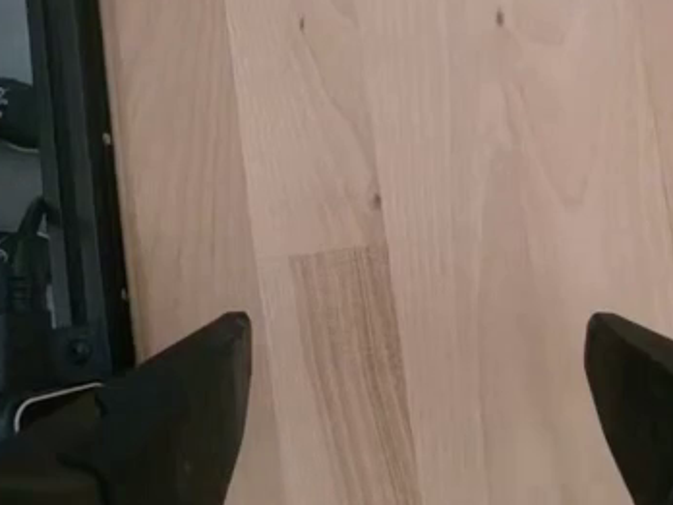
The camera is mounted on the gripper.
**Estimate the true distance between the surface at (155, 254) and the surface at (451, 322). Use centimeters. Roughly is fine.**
10 cm

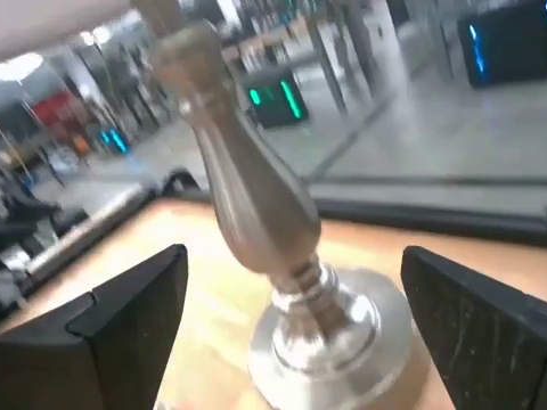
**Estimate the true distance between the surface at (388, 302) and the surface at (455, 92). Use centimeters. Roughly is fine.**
273 cm

